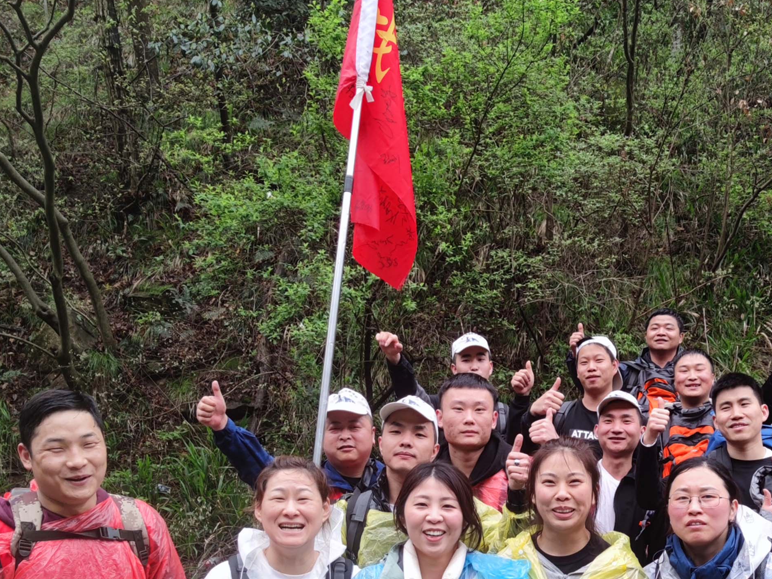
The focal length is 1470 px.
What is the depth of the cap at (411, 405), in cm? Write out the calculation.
Edge pixels: (379, 415), (436, 411)
Actual span ≈ 17.0 cm
Span in pixels = sqrt((436 - 379)^2 + (415 - 411)^2) = 57 px
Depth = focal length * actual span / span in pixels = 1470 * 17.0 / 57 = 438.4 cm
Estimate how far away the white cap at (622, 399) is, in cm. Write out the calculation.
Edge pixels: (598, 406), (639, 404)
Actual span ≈ 14.9 cm
Span in pixels = sqrt((639 - 598)^2 + (406 - 404)^2) = 41 px
Depth = focal length * actual span / span in pixels = 1470 * 14.9 / 41 = 534.2 cm
